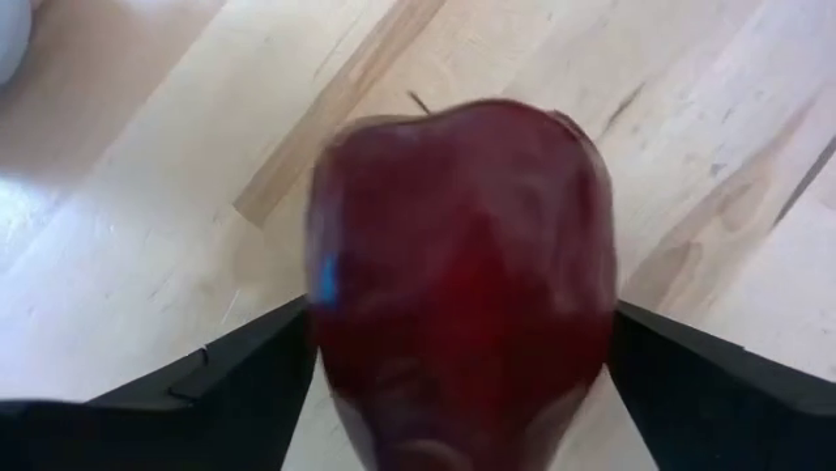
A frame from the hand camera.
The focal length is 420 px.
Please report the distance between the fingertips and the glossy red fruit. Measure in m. About 0.040 metres.
